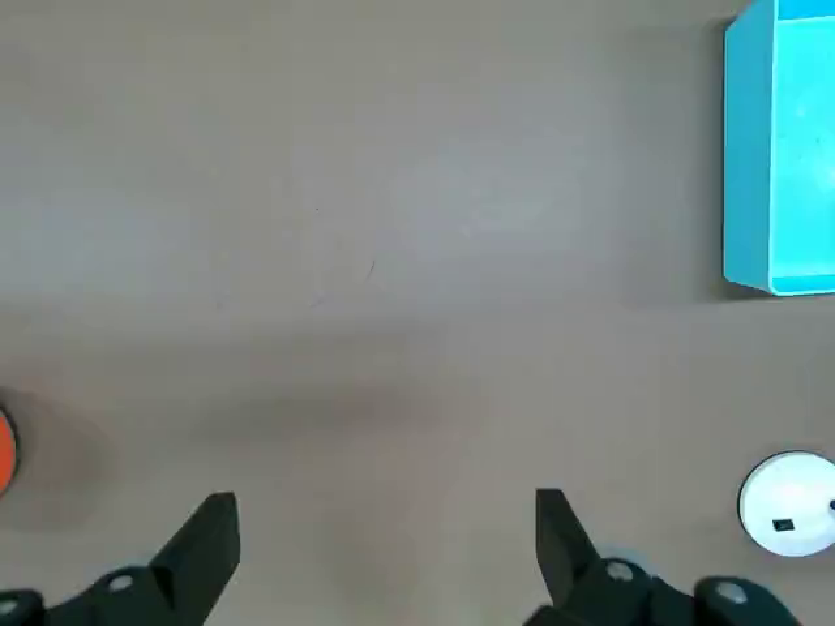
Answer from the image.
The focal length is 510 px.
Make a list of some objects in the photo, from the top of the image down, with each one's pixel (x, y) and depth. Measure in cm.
- blue plastic bin: [779, 157], 59.9 cm
- orange round object: [8, 444], 64.3 cm
- white round disc: [784, 504], 64.7 cm

